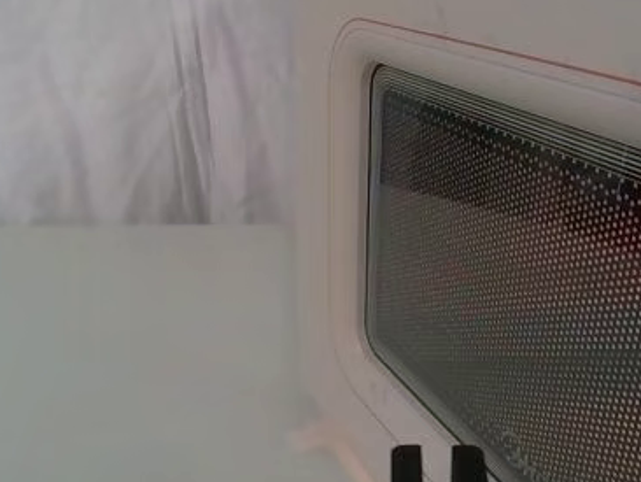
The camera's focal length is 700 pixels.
Looking at the spot at pixel (140, 284) and the spot at pixel (39, 370), the one further back is the spot at pixel (140, 284).
When the spot at pixel (27, 270) and the spot at pixel (44, 423) are compared by camera distance, the farther is the spot at pixel (27, 270).
The spot at pixel (2, 14) is at a depth of 0.64 metres.
In this image, the depth of the spot at pixel (281, 99) is roughly 0.67 metres.
